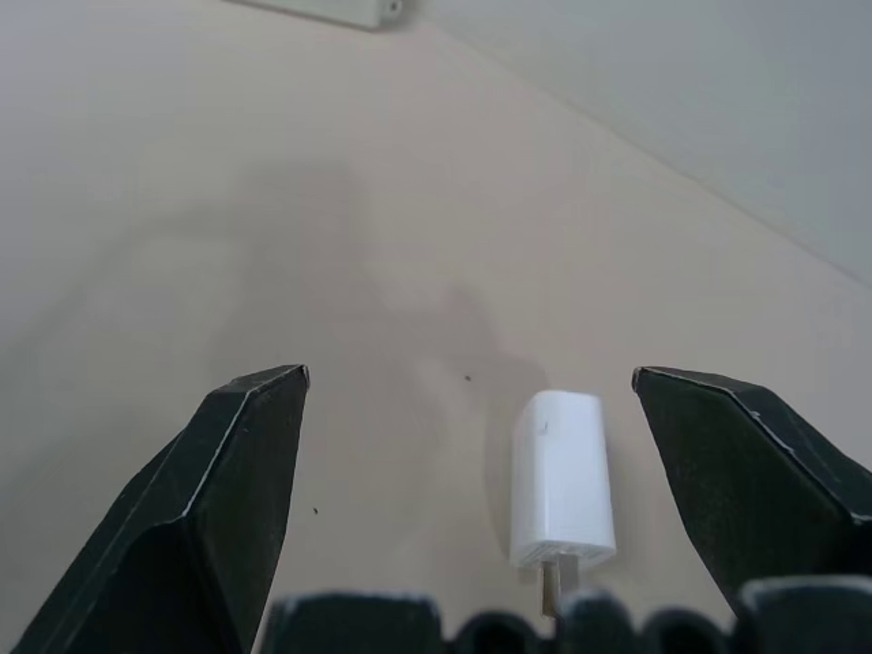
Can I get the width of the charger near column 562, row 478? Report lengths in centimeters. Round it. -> 3 cm
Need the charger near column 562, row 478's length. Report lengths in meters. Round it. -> 0.06 m
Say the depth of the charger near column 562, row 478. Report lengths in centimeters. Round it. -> 16 cm
